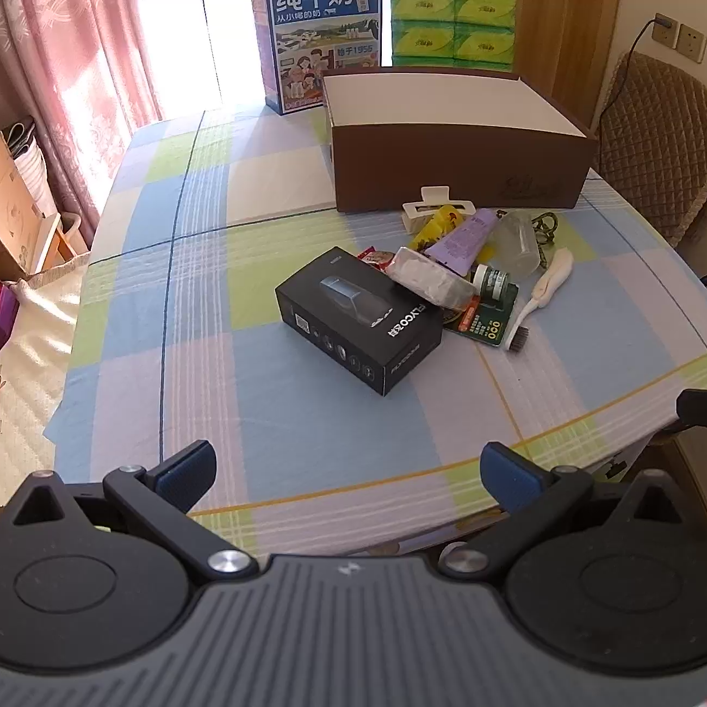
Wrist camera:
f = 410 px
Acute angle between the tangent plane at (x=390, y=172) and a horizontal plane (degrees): 88 degrees
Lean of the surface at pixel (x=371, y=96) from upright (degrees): 18 degrees
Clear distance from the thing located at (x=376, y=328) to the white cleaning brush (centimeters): 6.4 centimetres
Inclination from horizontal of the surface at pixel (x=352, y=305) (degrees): 0 degrees
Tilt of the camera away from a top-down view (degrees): 34 degrees
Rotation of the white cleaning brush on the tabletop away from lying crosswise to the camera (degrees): 50 degrees
